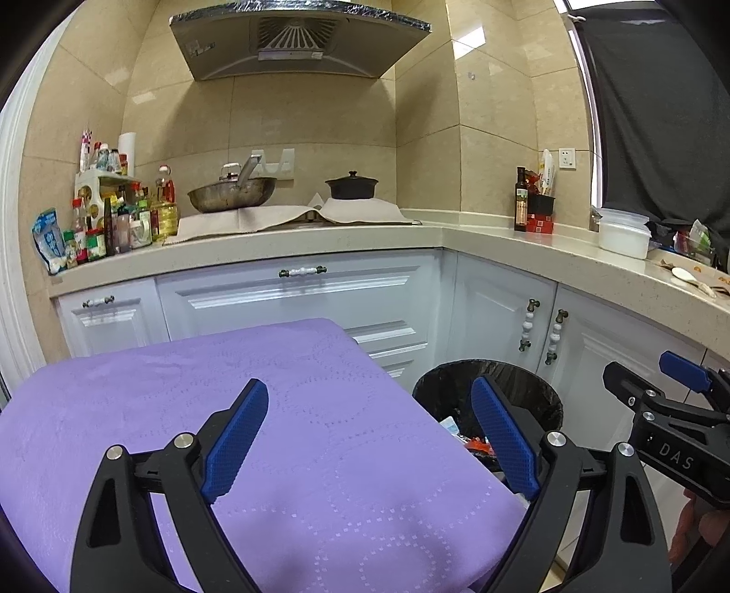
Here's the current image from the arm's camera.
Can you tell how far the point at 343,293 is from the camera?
about 74cm

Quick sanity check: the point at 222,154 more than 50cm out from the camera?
yep

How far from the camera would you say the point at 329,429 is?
about 28cm

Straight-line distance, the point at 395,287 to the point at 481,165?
about 54cm

